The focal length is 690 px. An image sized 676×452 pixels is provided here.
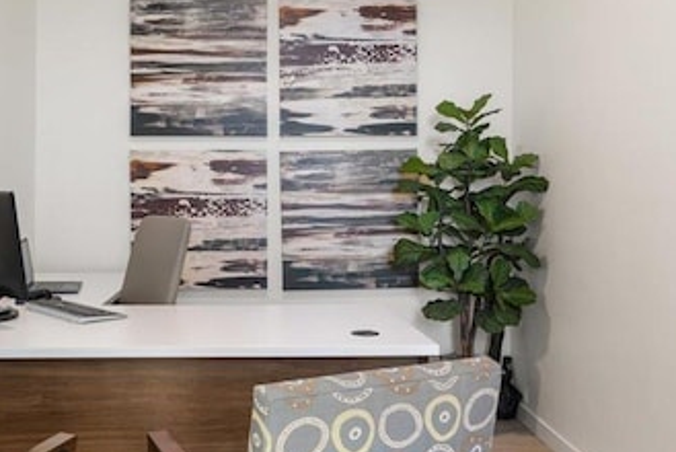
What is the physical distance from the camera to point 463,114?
3863mm

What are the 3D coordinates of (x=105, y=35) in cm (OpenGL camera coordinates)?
(-141, 116, -401)

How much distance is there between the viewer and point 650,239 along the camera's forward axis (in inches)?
108

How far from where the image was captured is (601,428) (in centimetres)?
317

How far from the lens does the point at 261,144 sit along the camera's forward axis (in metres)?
4.12

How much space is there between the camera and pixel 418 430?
1333 millimetres

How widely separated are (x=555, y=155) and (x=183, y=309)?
210 cm

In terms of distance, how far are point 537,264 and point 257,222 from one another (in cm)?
159

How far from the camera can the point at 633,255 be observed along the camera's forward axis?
2.87m

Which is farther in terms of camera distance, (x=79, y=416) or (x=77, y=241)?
(x=77, y=241)

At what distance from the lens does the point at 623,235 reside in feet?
9.68

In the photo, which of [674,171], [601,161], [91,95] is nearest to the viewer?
[674,171]

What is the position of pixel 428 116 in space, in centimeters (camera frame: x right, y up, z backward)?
(54, 68, -424)

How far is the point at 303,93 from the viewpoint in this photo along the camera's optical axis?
13.5 ft

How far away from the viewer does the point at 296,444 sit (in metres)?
1.23

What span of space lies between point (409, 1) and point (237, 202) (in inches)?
63.3

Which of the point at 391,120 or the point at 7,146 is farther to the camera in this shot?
the point at 391,120

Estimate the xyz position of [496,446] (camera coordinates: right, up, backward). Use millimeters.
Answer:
(803, -1136, -3700)

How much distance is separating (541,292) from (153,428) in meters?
2.41

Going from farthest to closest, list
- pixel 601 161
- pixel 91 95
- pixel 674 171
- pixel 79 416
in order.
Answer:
pixel 91 95, pixel 601 161, pixel 674 171, pixel 79 416

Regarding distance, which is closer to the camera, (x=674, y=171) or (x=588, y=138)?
(x=674, y=171)

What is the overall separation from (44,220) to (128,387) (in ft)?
7.63

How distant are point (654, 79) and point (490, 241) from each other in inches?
57.8
